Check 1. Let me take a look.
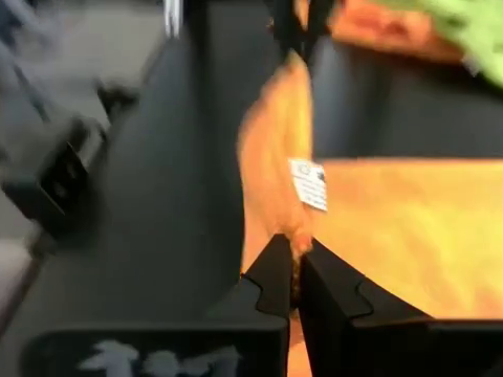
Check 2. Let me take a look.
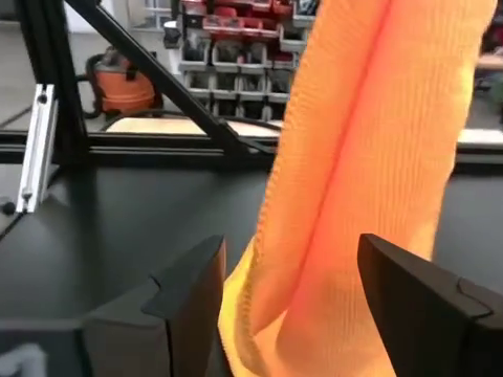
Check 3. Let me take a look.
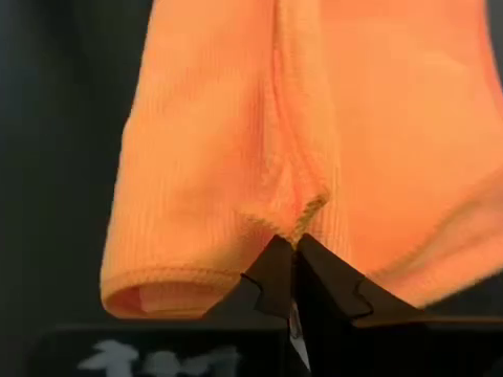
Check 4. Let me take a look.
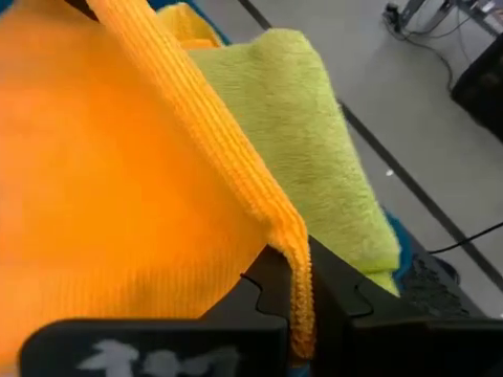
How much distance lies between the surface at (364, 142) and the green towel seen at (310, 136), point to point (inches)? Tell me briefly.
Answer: 51.2 in
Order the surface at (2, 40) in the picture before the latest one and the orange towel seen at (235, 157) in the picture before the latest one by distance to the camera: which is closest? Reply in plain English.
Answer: The orange towel seen at (235, 157) in the picture before the latest one.
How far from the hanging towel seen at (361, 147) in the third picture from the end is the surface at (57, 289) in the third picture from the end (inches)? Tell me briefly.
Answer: Looks like 10.3 in.
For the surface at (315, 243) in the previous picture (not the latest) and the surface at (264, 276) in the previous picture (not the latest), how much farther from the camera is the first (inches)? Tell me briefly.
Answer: About 0.8 in.
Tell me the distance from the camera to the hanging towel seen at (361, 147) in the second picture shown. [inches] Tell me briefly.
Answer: Somewhere near 4.8 in.
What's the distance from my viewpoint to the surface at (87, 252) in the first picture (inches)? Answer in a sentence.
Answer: I'd say 8.4 in.
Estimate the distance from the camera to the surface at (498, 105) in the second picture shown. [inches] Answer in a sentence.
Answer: The camera is 120.6 in from the surface at (498, 105) in the second picture shown.
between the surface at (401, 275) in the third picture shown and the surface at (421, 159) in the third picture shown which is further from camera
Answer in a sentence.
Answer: The surface at (421, 159) in the third picture shown is further away.
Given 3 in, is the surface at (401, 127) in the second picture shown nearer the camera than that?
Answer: no
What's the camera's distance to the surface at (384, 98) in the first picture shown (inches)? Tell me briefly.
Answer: 12.0 in or so.
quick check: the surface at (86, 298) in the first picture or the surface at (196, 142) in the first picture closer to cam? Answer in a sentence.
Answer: The surface at (86, 298) in the first picture sits closer.
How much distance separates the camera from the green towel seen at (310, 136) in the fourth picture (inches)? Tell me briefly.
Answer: Close to 5.2 in.
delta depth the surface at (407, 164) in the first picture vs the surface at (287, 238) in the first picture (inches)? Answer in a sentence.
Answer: Depth difference is 5.8 in.
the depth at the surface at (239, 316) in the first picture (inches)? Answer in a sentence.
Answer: The camera is 2.3 in from the surface at (239, 316) in the first picture.
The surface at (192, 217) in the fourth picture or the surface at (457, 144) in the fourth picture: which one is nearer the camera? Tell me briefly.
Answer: The surface at (192, 217) in the fourth picture, I think.
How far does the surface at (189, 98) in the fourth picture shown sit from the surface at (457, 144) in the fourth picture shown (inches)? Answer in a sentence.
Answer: My estimate is 66.1 in.
